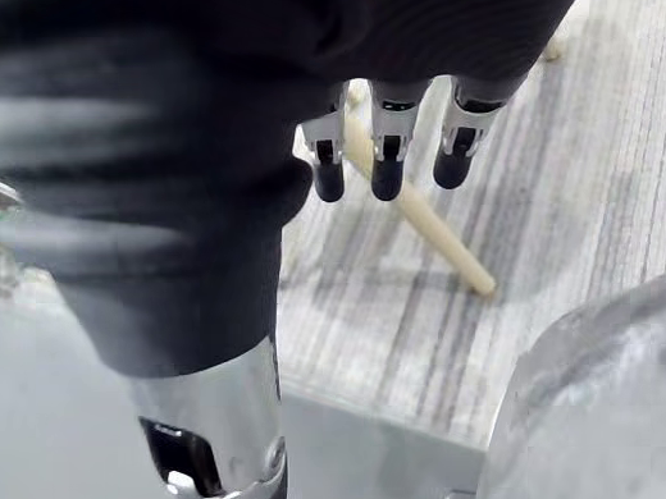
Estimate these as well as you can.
The distance from the camera to the pale wooden stick at [420, 216] is 345 mm.
Of the surface at [86, 326] and the surface at [635, 179], the camera is closer to the surface at [86, 326].
Between the surface at [501, 85] and the surface at [71, 207], the lens is nearest to the surface at [71, 207].
Measured from the camera, the surface at [338, 294] is 567 mm away.
